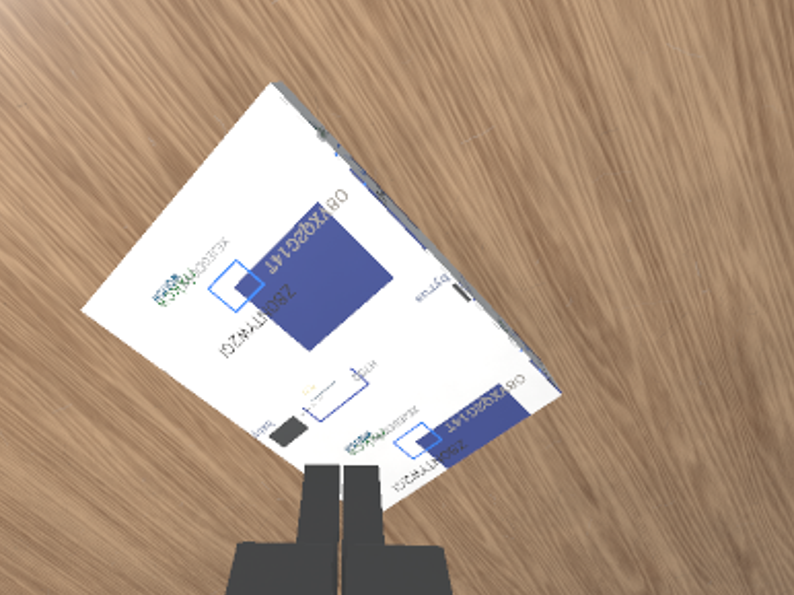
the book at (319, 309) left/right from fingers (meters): 0.012 to the left
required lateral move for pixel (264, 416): left
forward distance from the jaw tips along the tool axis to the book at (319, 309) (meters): 0.115
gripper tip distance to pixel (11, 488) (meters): 0.323
